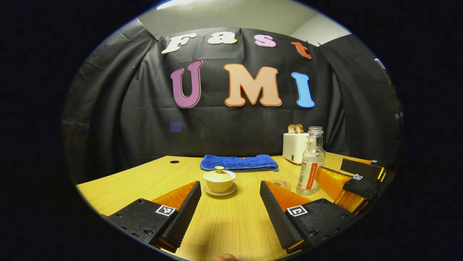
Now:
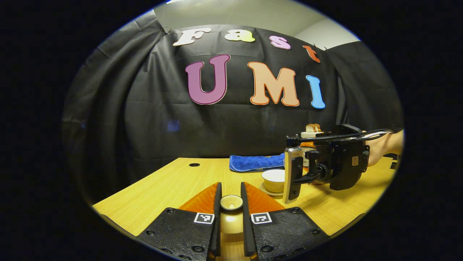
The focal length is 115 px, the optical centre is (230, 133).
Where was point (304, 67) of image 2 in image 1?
[290, 65]
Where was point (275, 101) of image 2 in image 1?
[253, 102]
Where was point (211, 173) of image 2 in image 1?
[181, 169]
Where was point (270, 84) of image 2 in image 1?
[247, 85]
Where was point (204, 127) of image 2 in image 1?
[186, 129]
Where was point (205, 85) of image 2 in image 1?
[186, 90]
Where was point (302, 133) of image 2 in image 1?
[284, 134]
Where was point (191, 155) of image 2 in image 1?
[176, 154]
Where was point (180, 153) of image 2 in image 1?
[167, 152]
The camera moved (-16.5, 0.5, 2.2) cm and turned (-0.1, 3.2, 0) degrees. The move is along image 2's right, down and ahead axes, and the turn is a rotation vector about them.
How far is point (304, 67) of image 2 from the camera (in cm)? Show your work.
Match in image 1: (290, 65)
Lens distortion: too large to triangulate
Estimated depth ≈ 60.6 cm
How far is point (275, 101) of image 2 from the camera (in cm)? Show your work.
Match in image 1: (253, 102)
Lens distortion: too large to triangulate
Estimated depth ≈ 60.3 cm
